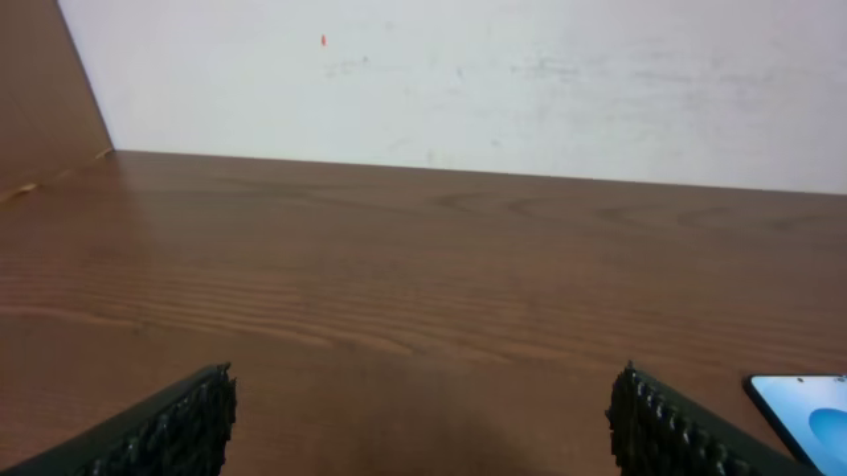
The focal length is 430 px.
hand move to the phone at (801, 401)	Right 24.9 centimetres, down 15.0 centimetres and forward 13.6 centimetres.
